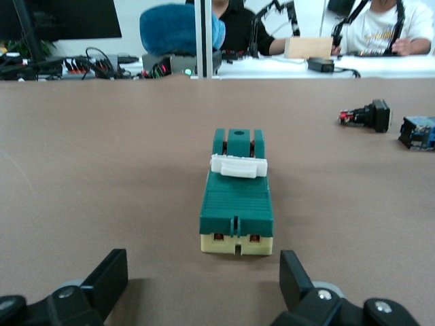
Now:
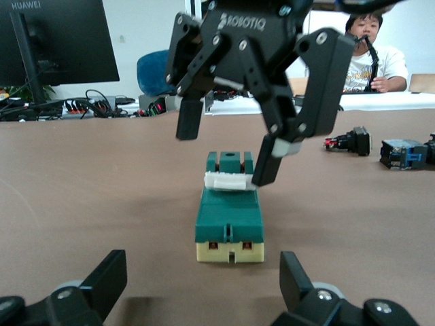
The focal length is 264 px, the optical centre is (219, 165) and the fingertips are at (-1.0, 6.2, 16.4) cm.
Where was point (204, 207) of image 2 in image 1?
[210, 194]
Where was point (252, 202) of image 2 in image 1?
[262, 190]
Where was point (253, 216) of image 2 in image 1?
[263, 208]
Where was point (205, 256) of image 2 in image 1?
[210, 246]
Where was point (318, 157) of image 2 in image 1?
[331, 132]
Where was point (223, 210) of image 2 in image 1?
[231, 198]
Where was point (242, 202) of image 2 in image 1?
[251, 190]
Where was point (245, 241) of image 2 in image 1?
[252, 234]
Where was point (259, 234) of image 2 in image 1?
[269, 229]
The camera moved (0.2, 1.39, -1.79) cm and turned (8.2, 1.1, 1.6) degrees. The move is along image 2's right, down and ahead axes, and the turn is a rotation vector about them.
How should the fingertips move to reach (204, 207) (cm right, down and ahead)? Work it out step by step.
Same point in image 1: (210, 194)
Lens distortion: small
With the camera's turn undone = (210, 194) rotated by (-8.2, -1.1, -1.6) degrees = (206, 233)
Shift in y = 233 - 207 = 26 px
Pixels from centre = 233 - 165 = 68 px
Depth = (focal length * move down - pixels from centre * move ahead) / shift = (264 * 1.39 - 68 * (-1.79)) / 26 = (366.96 - (-121.72)) / 26 = 488.68 / 26 = 18.8 cm
Right of the camera = (x - centre x) * depth / focal length = (204 - 219) * 18.8 / 264 = -1.1 cm
Down from the camera = (y - centre y) * depth / focal length = (207 - 165) * 18.8 / 264 = 3.0 cm
From the fingertips = (right, down, depth) - fingertips = (-1.1, 3.0, 18.8) - (-1.0, 6.2, 16.4) = (-0.1, -3.2, 2.4) cm
Between the fingers? no
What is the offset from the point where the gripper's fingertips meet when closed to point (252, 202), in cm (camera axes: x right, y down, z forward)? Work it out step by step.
Same point in image 1: (262, 190)
Lens distortion: small
With the camera's turn undone = (262, 190) rotated by (-8.2, -1.1, -1.6) degrees = (259, 228)
Shift in y = 228 - 202 = 26 px
Pixels from centre = 228 - 165 = 63 px
Depth = (focal length * move down - pixels from centre * move ahead) / shift = (264 * 1.39 - 63 * (-1.79)) / 26 = (366.96 - (-112.77)) / 26 = 479.73 / 26 = 18.5 cm
Right of the camera = (x - centre x) * depth / focal length = (252 - 219) * 18.5 / 264 = 2.3 cm
Down from the camera = (y - centre y) * depth / focal length = (202 - 165) * 18.5 / 264 = 2.6 cm
From the fingertips = (right, down, depth) - fingertips = (2.3, 2.6, 18.5) - (-1.0, 6.2, 16.4) = (3.3, -3.6, 2.1) cm
Between the fingers? no
